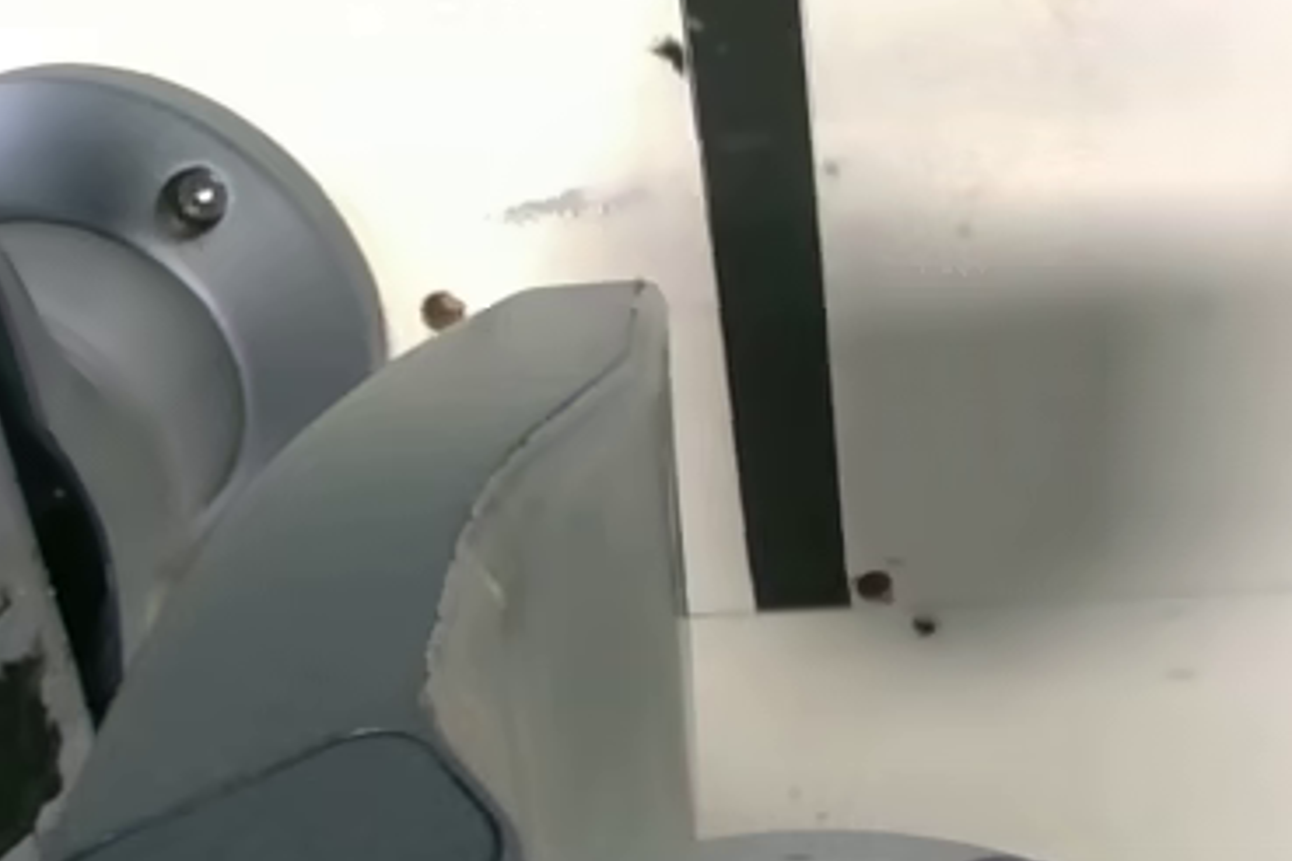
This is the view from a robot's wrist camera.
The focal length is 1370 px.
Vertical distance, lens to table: 0.24 meters.
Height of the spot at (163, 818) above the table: 0.19 meters.
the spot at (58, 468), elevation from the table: 0.08 meters.
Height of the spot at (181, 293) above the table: 0.02 meters.
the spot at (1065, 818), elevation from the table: 0.00 meters.
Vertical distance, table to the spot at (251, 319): 0.02 meters.
